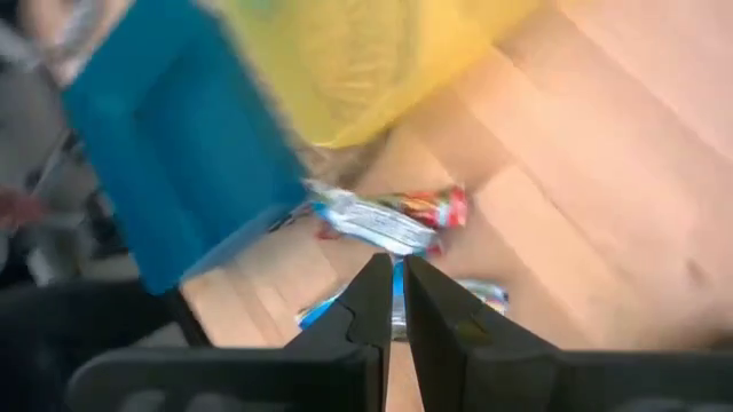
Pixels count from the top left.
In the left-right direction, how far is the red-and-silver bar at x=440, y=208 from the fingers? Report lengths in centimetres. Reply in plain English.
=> For the fingers to line up with the red-and-silver bar at x=440, y=208, the hand should shift 4.5 cm right.
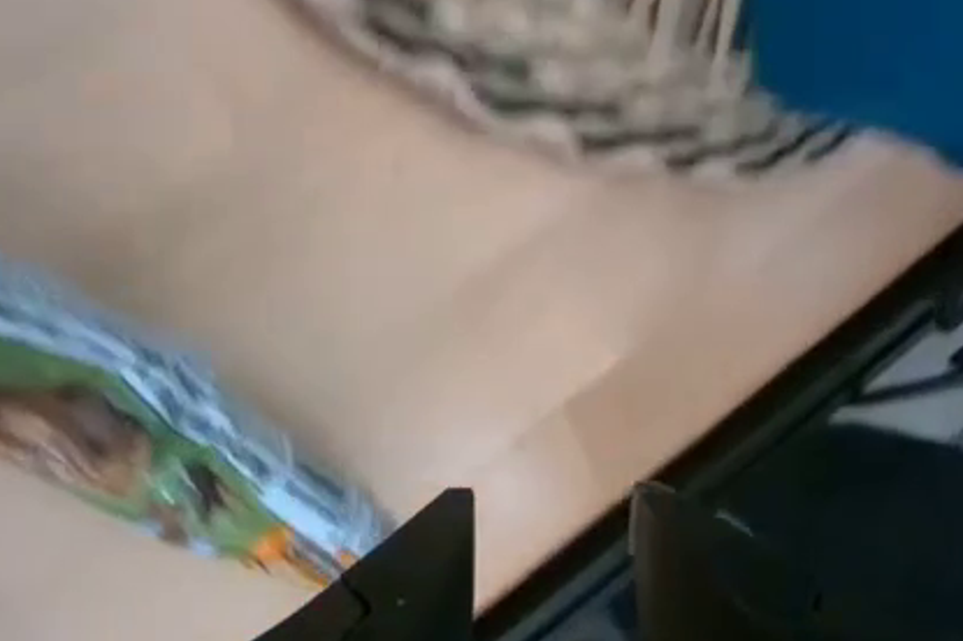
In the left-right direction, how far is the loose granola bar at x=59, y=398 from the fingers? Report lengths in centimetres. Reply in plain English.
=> For the fingers to line up with the loose granola bar at x=59, y=398, the hand should shift 7.3 cm left.
